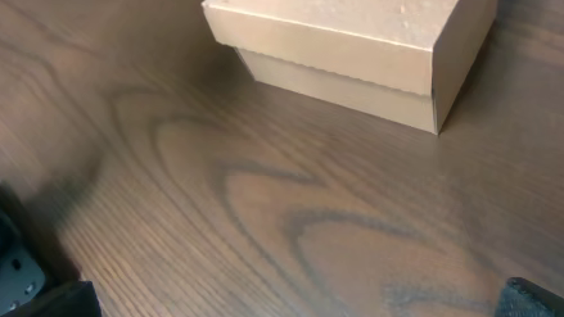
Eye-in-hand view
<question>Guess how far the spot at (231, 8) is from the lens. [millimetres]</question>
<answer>327 mm</answer>
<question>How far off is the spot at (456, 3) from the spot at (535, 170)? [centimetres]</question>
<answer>13.3 cm</answer>
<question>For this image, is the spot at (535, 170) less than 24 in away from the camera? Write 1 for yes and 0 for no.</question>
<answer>1</answer>
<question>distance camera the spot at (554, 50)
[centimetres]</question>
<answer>33.1 cm</answer>
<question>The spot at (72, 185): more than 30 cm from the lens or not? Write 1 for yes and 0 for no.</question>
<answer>1</answer>
